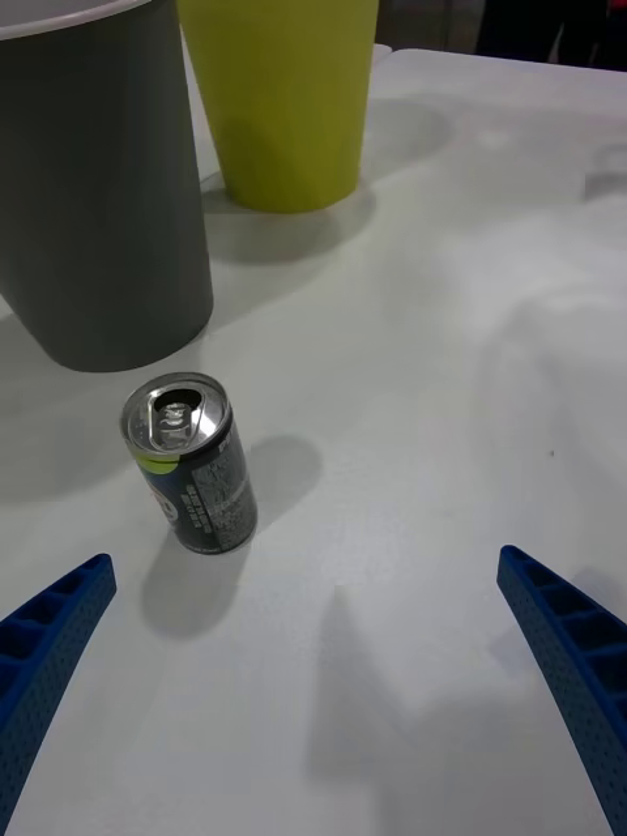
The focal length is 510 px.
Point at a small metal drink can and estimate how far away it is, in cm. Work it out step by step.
Position in the image: (188, 442)
Opposite edges: (146, 479), (241, 448)
Size in the image = √((241 − 146)² + (479 − 448)²) = 100 px
Real size ≈ 4.9 cm
Depth = focal length × real size ÷ size in the image = 510 × 4.9 ÷ 100 = 25.0 cm
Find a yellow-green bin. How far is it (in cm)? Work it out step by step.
Position in the image: (286, 106)
Opposite edges: (204, 106), (365, 106)
Size in the image = 365 − 204 = 161 px
Real size ≈ 15.8 cm
Depth = focal length × real size ÷ size in the image = 510 × 15.8 ÷ 161 = 50.0 cm
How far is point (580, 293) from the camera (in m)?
0.45
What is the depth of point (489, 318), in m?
0.43
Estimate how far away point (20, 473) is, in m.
0.35
